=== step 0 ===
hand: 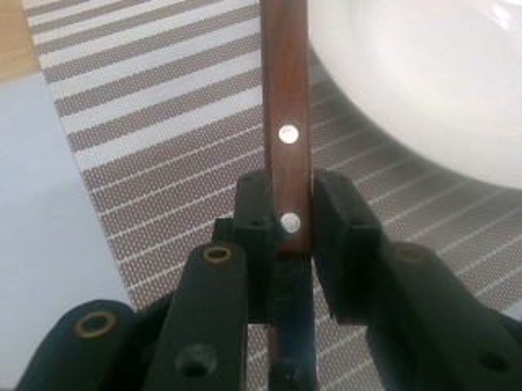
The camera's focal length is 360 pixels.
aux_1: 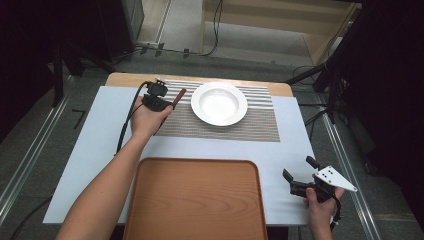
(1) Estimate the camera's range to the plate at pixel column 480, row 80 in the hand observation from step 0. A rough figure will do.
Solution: Roughly 213 millimetres.
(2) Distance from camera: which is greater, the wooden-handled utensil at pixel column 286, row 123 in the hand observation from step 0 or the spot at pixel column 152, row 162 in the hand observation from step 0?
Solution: The more distant is the spot at pixel column 152, row 162 in the hand observation from step 0.
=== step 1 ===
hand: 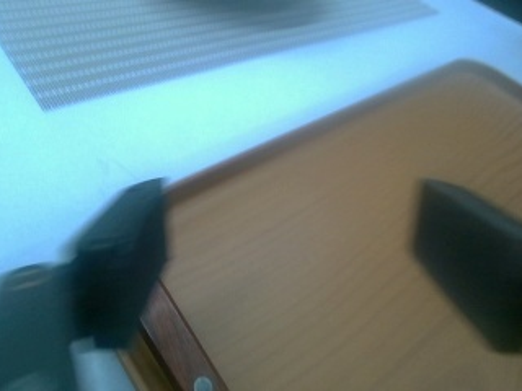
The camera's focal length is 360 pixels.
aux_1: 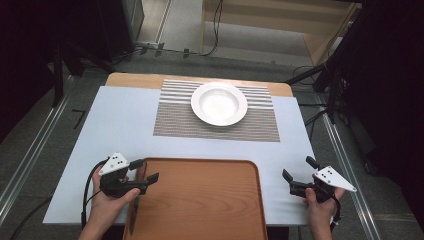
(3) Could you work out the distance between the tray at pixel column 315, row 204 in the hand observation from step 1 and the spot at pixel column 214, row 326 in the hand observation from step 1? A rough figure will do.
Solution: Around 86 millimetres.
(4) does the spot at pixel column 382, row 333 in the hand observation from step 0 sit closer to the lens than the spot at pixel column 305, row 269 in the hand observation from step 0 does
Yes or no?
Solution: Yes
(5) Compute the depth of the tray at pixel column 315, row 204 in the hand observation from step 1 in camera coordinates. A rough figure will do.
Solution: About 195 millimetres from the camera.
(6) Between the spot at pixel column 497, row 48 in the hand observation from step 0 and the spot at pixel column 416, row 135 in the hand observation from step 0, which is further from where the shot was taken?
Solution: The spot at pixel column 497, row 48 in the hand observation from step 0, by depth.
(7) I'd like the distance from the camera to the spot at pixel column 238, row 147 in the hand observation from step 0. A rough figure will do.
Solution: Around 188 millimetres.
